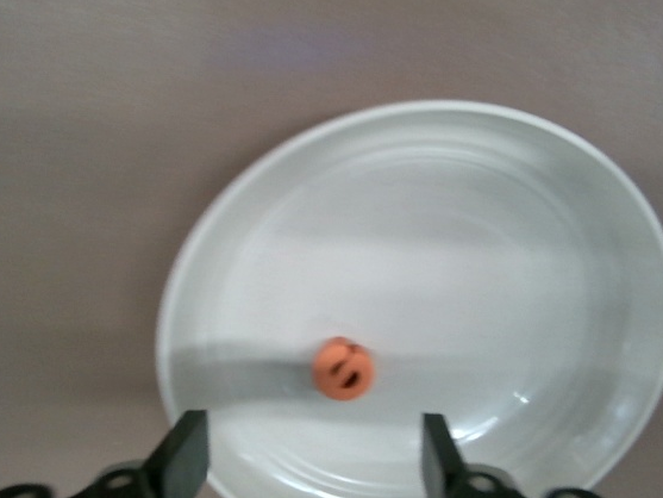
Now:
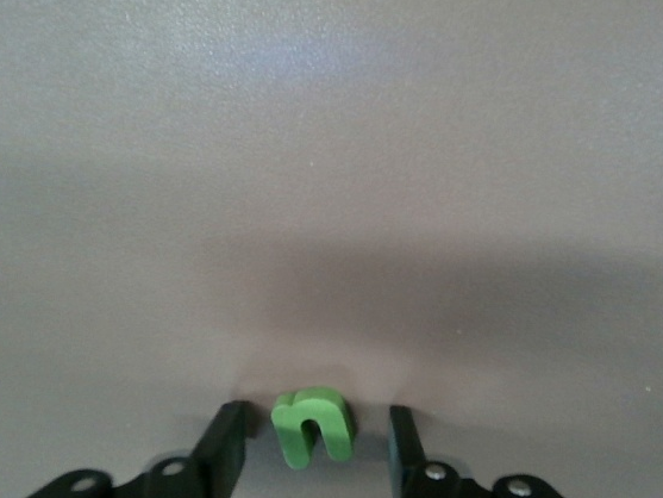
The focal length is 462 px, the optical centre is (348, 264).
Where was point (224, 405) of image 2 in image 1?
on the gripper
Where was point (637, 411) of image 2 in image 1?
[113, 457]
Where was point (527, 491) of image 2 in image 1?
on the gripper
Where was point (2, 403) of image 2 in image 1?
out of view
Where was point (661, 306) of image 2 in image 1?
[98, 392]
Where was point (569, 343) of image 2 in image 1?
[45, 422]
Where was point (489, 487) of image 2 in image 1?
on the gripper
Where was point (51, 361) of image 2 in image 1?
out of view
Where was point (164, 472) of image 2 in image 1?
on the gripper
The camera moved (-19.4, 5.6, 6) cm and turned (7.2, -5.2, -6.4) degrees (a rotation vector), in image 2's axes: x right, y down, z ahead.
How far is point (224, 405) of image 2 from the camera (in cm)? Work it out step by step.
In image 1: it moves with the camera, so can't triangulate
Depth ≈ 15.3 cm
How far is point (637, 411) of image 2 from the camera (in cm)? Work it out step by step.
In image 1: (113, 457)
Lens distortion: small
With the camera's turn undone = (113, 457) rotated by (-7.2, 5.2, 6.4) degrees = (129, 492)
Disparity in x = 129 − 637 = -508 px
Pixels from centre = 129 − 348 = -219 px
Depth = (focal length × move right − pixels from centre × move ahead) / disparity = (462 × (-19.4) − (-219) × 6) / (-508) = (-8962.8 − (-1314)) / (-508) = -7648.8 / (-508) = 15.1 cm
